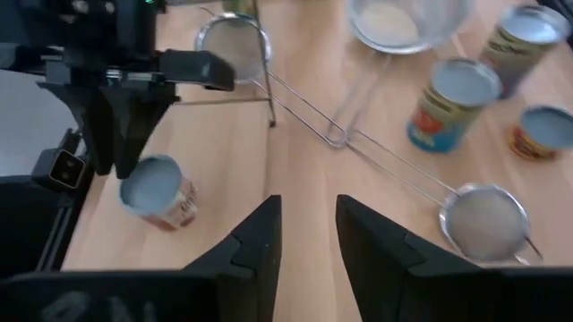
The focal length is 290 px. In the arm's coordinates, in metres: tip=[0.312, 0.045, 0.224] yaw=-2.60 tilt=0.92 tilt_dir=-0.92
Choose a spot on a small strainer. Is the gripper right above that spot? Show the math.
Small strainer: at (483, 220)
Going straight down, the gripper lands at: (324, 292)
Gap right in the picture ≈ 0.169 m
Gap up in the picture ≈ 0.063 m
Picture right, in the arm's axes = (cos(yaw), sin(yaw)) = (cos(-2.60), sin(-2.60)) = (-0.857, -0.516)
Picture up, in the arm's axes = (-sin(yaw), cos(yaw)) = (0.516, -0.857)
Move = gap right × picture right + gap up × picture up = 0.169 × (-0.857, -0.516) + 0.063 × (0.516, -0.857) = (-0.112, -0.141) m
Goal = tip + move = (0.312, 0.045) + (-0.112, -0.141) = (0.200, -0.096) m
Distance to move = √((-0.112)² + (-0.141)²) = 0.180 m
Lined up (within 0.02 m)? 0.180 ≥ 0.02, so no
